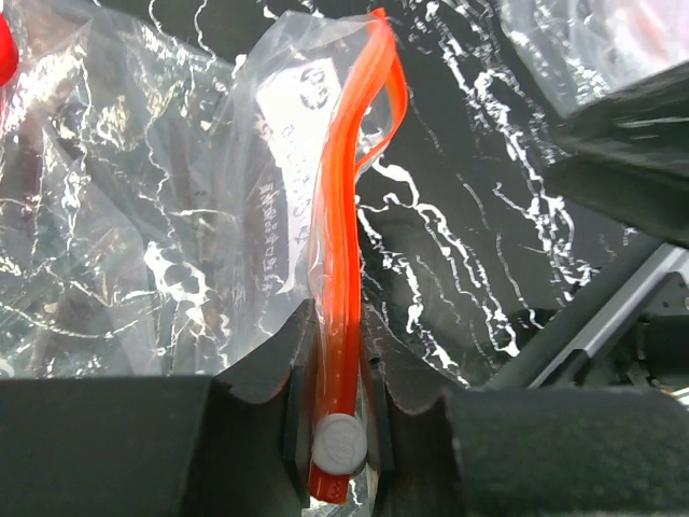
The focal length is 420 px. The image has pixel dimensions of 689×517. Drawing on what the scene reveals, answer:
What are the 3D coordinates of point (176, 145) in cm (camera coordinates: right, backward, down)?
(-10.4, -25.4, -7.1)

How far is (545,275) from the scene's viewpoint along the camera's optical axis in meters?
0.365

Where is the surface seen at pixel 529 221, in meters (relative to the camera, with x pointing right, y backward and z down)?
(0.161, -0.369, -0.036)

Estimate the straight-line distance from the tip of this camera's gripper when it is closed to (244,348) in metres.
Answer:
0.120

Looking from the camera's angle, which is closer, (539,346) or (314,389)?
(314,389)

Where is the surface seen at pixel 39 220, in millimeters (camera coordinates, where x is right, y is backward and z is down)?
(-161, -218, -22)

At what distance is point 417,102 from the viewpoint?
1.114 ft

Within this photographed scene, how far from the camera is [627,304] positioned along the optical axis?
15.95 inches

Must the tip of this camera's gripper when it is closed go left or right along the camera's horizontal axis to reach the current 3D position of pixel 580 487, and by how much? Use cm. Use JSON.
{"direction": "right", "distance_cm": 1.8}

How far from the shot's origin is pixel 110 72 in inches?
9.69

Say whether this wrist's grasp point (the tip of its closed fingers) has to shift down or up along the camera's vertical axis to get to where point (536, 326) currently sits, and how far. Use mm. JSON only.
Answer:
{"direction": "down", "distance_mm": 35}

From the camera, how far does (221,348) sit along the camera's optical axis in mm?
244

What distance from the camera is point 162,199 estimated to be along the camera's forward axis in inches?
9.65

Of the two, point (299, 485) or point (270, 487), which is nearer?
point (270, 487)

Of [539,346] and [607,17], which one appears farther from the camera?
[607,17]

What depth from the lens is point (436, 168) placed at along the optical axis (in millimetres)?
335

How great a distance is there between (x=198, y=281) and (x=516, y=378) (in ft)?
0.829

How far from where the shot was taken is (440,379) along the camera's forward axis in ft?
0.266

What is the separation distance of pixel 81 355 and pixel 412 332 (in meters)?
0.203

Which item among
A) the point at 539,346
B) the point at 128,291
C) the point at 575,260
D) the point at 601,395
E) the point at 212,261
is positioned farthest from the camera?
the point at 575,260

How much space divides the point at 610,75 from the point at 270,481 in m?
0.543

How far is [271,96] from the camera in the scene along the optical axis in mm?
285

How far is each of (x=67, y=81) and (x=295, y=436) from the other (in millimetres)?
255

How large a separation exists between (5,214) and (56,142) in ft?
0.153

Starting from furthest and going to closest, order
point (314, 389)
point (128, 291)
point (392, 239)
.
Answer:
1. point (392, 239)
2. point (128, 291)
3. point (314, 389)

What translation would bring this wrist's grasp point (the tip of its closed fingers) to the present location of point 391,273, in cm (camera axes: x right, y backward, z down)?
(3.4, -15.2, -1.2)
